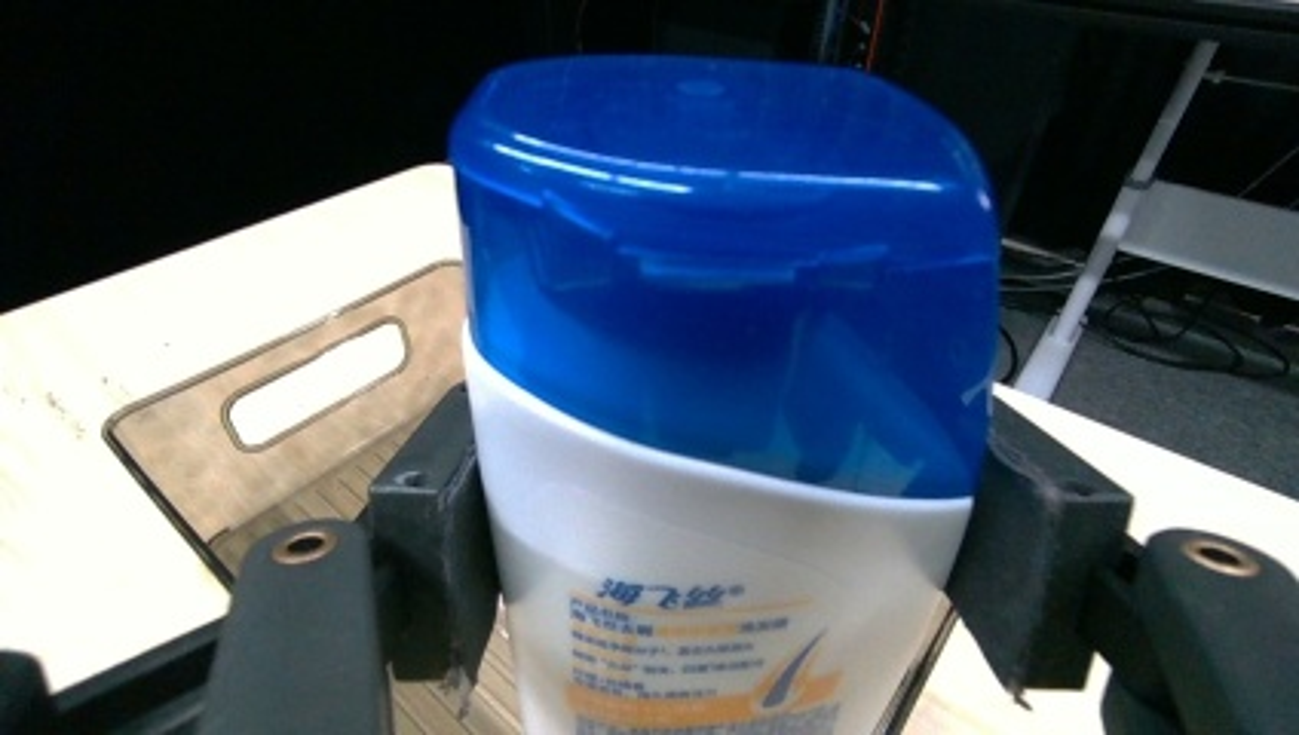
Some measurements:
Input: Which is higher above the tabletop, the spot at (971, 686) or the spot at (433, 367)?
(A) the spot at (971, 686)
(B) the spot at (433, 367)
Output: (B) the spot at (433, 367)
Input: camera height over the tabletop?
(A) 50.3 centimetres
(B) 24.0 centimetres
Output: (B) 24.0 centimetres
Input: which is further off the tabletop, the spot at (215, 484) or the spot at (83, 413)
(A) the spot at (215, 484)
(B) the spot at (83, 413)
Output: (A) the spot at (215, 484)
